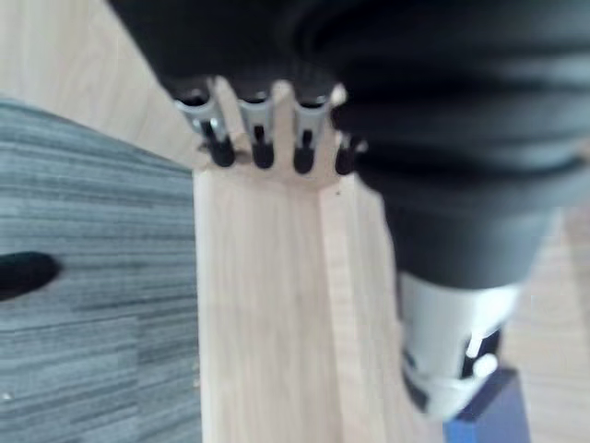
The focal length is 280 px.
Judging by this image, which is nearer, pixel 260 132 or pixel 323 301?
pixel 260 132

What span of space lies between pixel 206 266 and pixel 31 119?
0.401 m

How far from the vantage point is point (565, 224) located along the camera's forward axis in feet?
1.439

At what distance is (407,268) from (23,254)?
625 millimetres

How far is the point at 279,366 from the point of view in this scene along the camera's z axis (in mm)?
658

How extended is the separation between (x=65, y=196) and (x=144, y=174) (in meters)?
0.141

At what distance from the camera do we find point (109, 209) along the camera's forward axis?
55.0 cm

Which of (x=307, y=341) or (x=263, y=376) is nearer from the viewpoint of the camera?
(x=263, y=376)

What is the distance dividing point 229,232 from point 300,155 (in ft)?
1.685

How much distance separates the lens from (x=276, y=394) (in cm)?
64.0

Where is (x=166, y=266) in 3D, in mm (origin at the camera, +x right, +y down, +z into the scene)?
(-292, 84, 600)

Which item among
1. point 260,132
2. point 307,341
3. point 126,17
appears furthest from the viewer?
point 307,341

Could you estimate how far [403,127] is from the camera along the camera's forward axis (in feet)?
0.148

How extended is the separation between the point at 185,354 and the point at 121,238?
0.904ft

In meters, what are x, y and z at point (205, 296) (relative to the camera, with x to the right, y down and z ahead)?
(-0.211, 0.151, 0.604)

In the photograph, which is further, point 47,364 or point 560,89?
point 47,364

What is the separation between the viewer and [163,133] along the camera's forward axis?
0.500 meters

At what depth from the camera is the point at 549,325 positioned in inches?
17.67

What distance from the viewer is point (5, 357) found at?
0.423m

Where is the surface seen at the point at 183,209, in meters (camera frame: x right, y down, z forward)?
(-0.272, -0.039, 0.644)

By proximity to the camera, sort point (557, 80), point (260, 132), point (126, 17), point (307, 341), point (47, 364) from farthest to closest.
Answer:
point (307, 341), point (47, 364), point (260, 132), point (126, 17), point (557, 80)

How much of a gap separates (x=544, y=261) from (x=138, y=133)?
728mm

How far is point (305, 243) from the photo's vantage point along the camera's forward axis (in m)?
0.771
